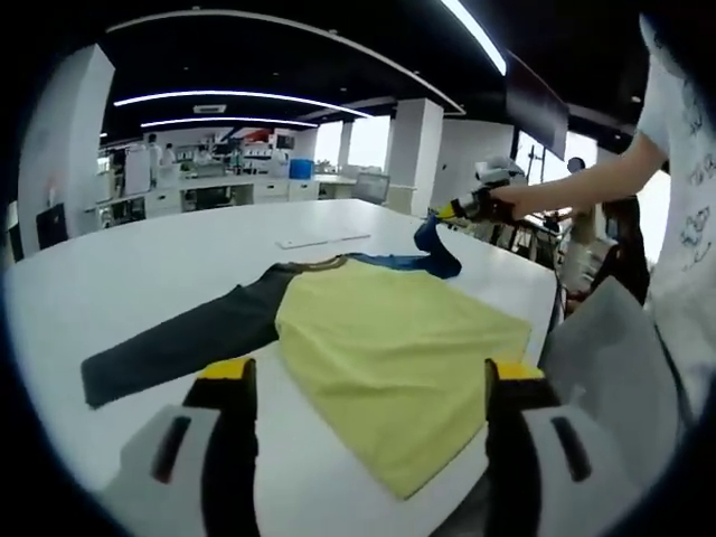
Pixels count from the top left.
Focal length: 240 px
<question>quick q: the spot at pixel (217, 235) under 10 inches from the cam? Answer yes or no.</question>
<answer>no</answer>
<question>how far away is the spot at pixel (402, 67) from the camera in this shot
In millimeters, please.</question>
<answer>approximately 2642 millimeters</answer>
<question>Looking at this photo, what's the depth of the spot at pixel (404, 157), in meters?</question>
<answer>approximately 4.399 meters</answer>
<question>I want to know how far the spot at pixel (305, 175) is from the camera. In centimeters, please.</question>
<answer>approximately 271.2 centimeters</answer>
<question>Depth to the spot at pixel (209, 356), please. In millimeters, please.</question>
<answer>approximately 222 millimeters</answer>
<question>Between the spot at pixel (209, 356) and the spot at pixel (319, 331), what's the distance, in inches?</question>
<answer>approximately 6.0 inches</answer>
